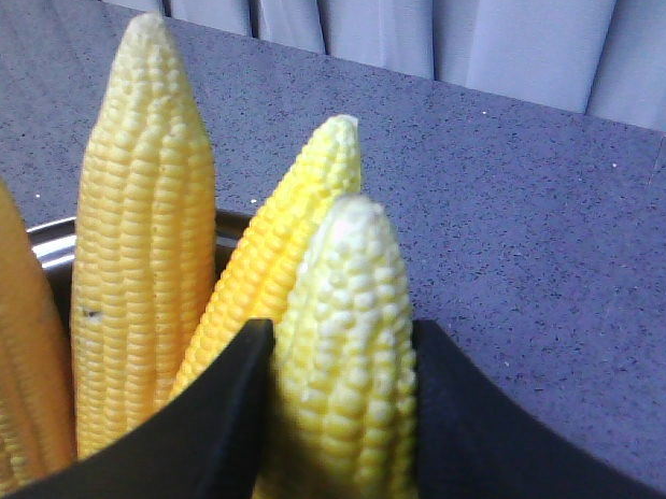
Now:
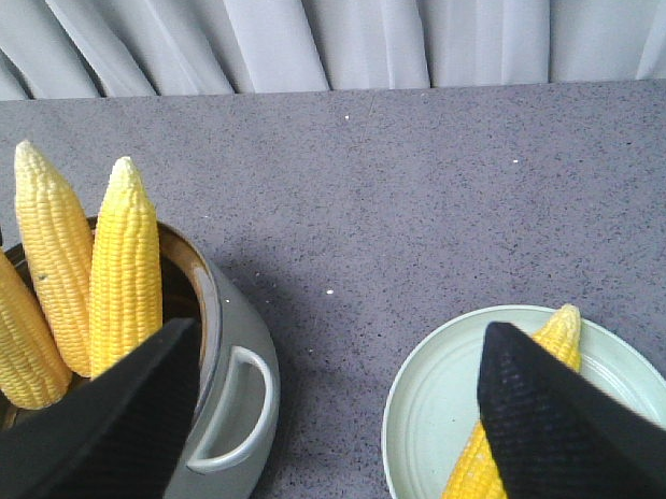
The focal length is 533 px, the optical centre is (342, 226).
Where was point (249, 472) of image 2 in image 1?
out of view
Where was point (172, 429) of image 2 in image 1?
on the gripper
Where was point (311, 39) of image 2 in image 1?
[597, 29]
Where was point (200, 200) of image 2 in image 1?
hidden
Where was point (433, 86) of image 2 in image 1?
out of view
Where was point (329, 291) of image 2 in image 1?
hidden
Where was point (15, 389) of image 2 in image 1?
out of view
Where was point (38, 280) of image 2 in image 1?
[81, 314]
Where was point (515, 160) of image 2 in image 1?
out of view
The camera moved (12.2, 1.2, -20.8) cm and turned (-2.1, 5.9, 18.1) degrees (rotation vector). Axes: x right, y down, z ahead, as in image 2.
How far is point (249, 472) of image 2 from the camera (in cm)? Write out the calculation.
Match in image 1: out of view, so can't triangulate
Estimated depth ≈ 36.3 cm
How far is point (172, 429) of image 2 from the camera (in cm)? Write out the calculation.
Match in image 1: it moves with the camera, so can't triangulate
Estimated depth ≈ 10.3 cm
